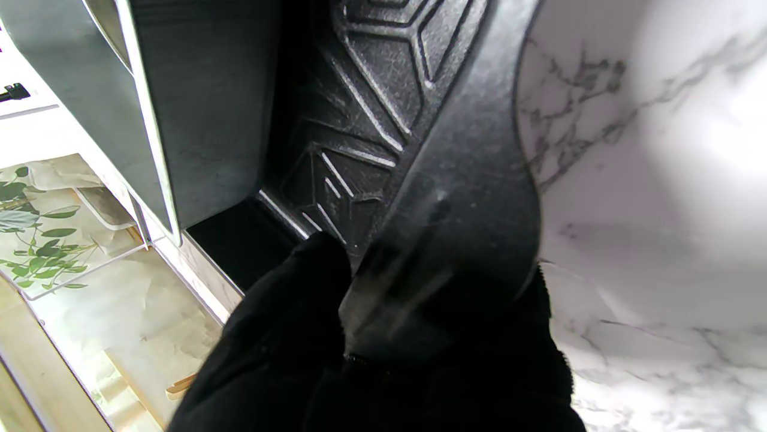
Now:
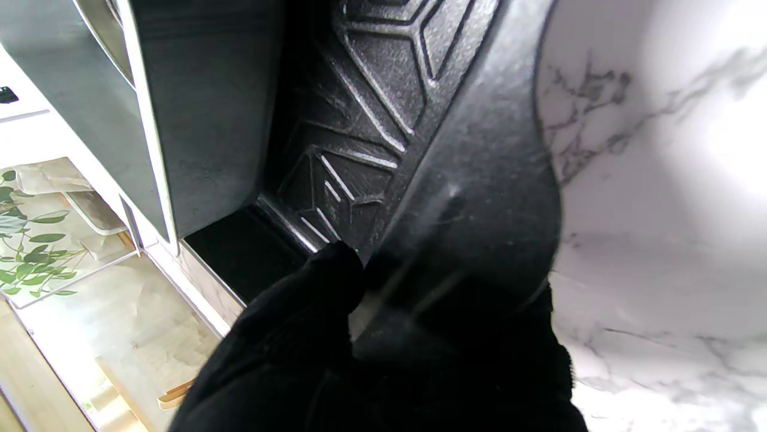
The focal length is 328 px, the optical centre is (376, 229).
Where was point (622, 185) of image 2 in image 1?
[617, 175]
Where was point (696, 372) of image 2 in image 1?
[692, 365]
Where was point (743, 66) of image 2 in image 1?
[738, 53]
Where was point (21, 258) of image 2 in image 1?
[34, 252]
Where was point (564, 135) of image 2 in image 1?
[559, 125]
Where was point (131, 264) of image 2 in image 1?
[140, 259]
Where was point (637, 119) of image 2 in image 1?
[632, 108]
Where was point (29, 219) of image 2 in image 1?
[41, 214]
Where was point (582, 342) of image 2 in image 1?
[578, 333]
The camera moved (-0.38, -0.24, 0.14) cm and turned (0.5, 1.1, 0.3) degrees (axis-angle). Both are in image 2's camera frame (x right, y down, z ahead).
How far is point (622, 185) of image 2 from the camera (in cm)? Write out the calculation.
Match in image 1: (617, 175)
Lens distortion: small
With the camera's turn undone = (617, 175) rotated by (-0.5, -1.1, -0.3) degrees = (607, 177)
Parallax in x = 607 - 622 = -15 px
Pixels from centre = 607 - 376 = 231 px
Depth = (focal length * move right - pixels from centre * move ahead) / parallax = (328 * (-0.38) - 231 * 0.14) / (-15) = (-124.64 - 32.34) / (-15) = -156.98 / (-15) = 10.5 cm
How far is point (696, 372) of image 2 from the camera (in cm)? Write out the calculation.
Match in image 1: (692, 365)
Lens distortion: small
With the camera's turn undone = (692, 365) rotated by (-0.5, -1.1, -0.3) degrees = (682, 364)
Parallax in x = 682 - 696 = -14 px
Pixels from centre = 682 - 376 = 306 px
Depth = (focal length * move right - pixels from centre * move ahead) / parallax = (328 * (-0.38) - 306 * 0.14) / (-14) = (-124.64 - 42.84) / (-14) = -167.48 / (-14) = 12.0 cm
